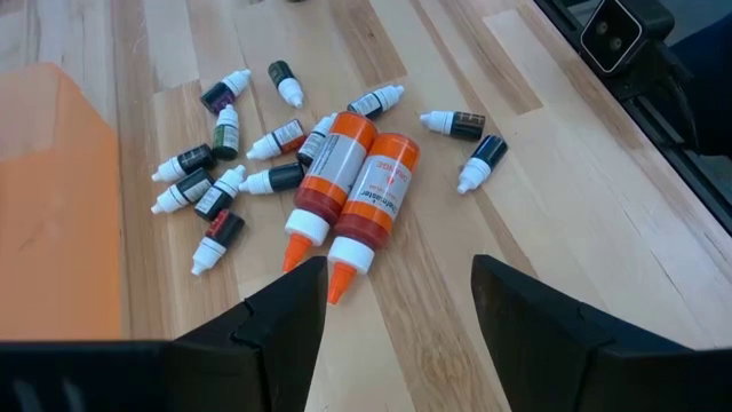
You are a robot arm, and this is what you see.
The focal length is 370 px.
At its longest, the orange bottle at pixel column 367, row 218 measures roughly 4.8 inches.
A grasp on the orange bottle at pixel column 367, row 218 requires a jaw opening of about 1.3 inches.
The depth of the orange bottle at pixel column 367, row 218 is 9.1 inches.
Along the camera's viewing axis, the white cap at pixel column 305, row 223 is 9.4 inches out.
